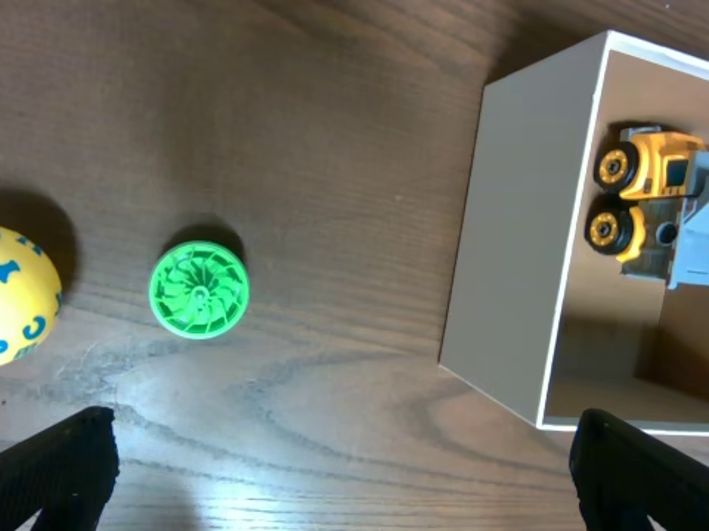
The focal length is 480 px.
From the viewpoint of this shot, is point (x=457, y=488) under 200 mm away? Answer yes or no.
No.
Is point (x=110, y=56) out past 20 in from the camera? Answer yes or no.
No.
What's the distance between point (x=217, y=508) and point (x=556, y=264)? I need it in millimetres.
My estimate is 238 mm.
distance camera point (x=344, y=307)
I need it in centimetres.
I'd estimate 30.0 cm.
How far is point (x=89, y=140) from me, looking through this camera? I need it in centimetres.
Somewhere near 24.7 cm.
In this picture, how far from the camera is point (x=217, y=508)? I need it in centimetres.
Depth: 28.7 cm.
